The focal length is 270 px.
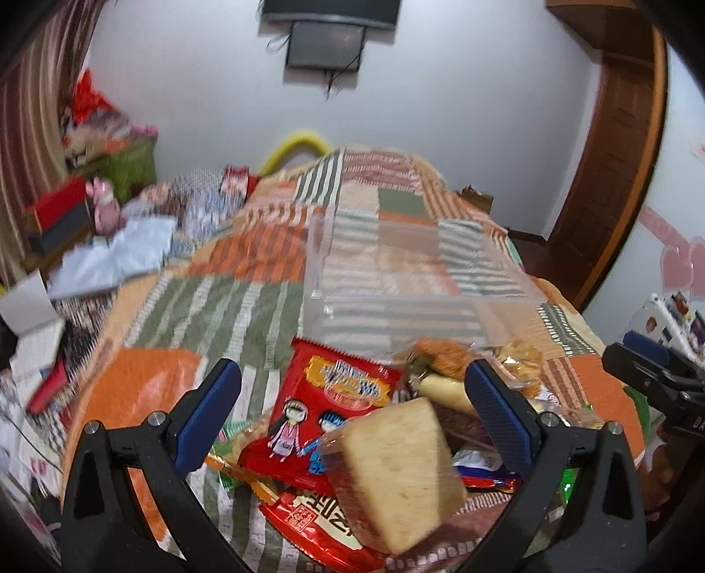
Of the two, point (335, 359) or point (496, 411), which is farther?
point (335, 359)

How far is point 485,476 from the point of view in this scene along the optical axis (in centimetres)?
13.8

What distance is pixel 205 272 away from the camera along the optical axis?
1.034 ft

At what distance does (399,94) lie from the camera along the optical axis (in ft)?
4.194

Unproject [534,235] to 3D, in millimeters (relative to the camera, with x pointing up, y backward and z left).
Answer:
(450, -2037, -1651)

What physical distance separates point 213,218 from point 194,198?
4.84 inches

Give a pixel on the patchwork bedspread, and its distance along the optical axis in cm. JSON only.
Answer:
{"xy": [185, 308], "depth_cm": 26.6}

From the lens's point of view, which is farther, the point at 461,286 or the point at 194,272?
the point at 461,286

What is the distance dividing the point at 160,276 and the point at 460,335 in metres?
0.373

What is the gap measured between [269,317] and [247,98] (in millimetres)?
1514

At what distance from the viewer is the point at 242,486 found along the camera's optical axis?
14.1 centimetres

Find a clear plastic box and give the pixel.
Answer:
[396, 281]

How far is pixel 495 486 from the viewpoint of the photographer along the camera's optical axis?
0.436 ft

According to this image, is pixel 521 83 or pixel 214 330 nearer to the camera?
pixel 214 330

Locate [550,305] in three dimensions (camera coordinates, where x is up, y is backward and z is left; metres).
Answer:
(-0.035, -0.368, -0.333)

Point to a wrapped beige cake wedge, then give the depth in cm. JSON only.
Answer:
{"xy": [391, 470], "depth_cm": 10.4}

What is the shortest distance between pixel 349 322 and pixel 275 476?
0.139m

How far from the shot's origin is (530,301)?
0.808ft

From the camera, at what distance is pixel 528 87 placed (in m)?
1.195

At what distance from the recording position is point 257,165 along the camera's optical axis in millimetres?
1473
